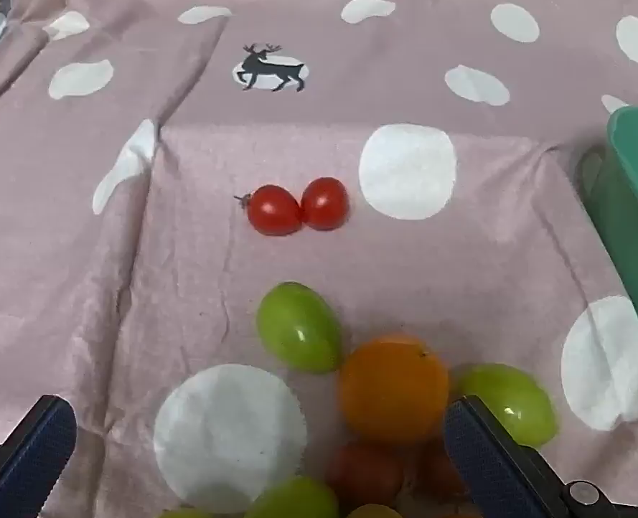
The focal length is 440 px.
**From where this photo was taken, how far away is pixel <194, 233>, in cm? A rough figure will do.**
~24 centimetres

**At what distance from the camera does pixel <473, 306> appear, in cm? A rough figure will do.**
~23 centimetres

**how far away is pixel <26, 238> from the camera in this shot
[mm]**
~239 millimetres

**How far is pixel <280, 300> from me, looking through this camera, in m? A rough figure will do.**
~0.19 metres

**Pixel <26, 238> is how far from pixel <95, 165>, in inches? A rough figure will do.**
~3 inches

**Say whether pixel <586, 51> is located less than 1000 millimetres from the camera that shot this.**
yep

